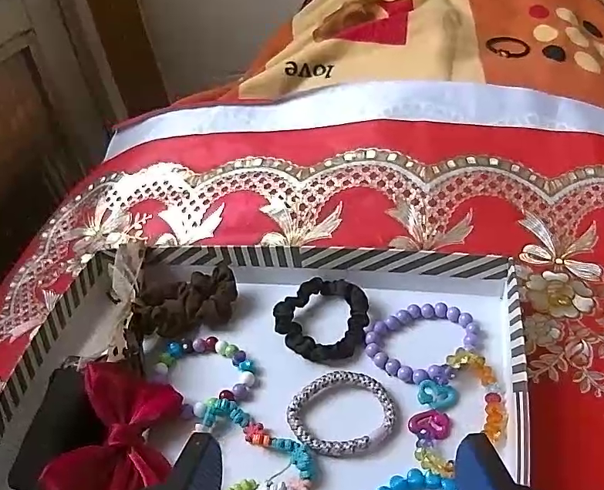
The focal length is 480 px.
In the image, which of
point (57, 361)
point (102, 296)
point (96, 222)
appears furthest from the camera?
point (96, 222)

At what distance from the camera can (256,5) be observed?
718 mm

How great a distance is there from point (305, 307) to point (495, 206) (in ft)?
0.581

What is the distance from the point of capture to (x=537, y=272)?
12.69 inches

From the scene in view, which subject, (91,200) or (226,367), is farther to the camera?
(91,200)

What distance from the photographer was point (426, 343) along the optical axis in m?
0.288

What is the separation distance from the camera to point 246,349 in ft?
1.021

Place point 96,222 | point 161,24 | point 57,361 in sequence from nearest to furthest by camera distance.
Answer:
point 57,361 < point 96,222 < point 161,24

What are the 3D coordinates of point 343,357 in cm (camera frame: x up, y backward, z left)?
(-6.9, -28.8, -2.6)

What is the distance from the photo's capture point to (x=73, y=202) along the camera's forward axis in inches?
20.29

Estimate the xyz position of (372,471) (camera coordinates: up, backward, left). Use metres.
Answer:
(-0.119, -0.228, -0.036)

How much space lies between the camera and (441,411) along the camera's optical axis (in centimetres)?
24.9

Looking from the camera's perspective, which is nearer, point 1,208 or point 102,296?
point 102,296

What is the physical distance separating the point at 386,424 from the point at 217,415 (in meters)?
0.102

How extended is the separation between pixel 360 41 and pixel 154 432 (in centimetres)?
43.4

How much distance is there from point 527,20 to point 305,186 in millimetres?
363

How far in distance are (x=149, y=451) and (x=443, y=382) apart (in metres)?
0.175

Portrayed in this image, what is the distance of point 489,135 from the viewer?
39.5 cm

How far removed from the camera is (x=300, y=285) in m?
0.349

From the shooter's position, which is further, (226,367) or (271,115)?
(271,115)

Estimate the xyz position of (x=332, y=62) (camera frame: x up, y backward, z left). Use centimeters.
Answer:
(20.2, -49.5, -3.1)

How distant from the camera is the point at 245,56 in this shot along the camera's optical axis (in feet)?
2.570

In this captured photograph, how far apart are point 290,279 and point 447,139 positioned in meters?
0.188
